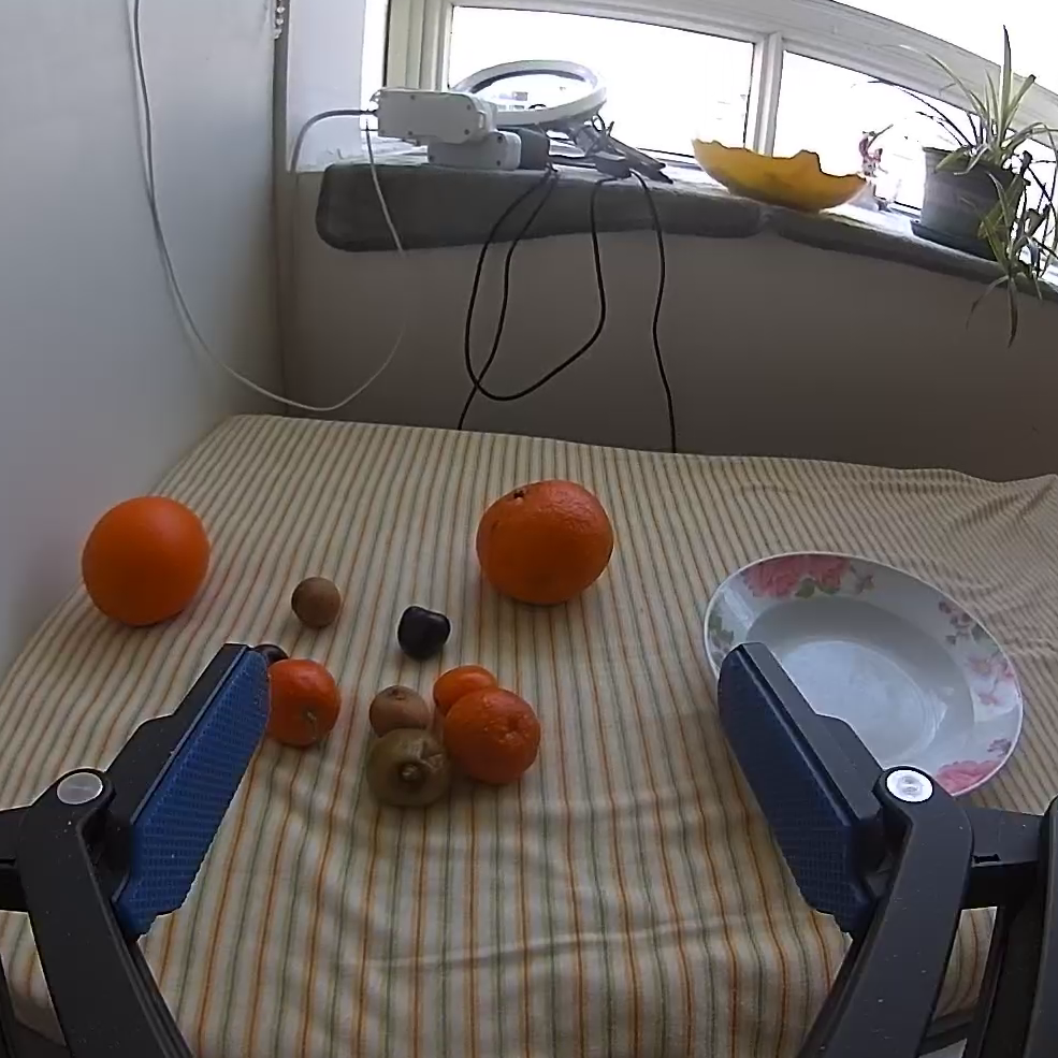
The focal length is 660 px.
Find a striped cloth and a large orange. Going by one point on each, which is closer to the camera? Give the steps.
Striped cloth: at (593, 935), depth ≈ 18.6 cm
Large orange: at (546, 541), depth ≈ 32.8 cm
Comparison: 18.6 < 32.8
Closer: striped cloth
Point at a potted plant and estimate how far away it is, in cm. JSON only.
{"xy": [993, 203], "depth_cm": 47.1}
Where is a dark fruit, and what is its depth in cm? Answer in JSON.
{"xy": [426, 629], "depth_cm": 30.6}
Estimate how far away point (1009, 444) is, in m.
0.62
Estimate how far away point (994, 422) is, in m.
0.61
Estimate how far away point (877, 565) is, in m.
0.33
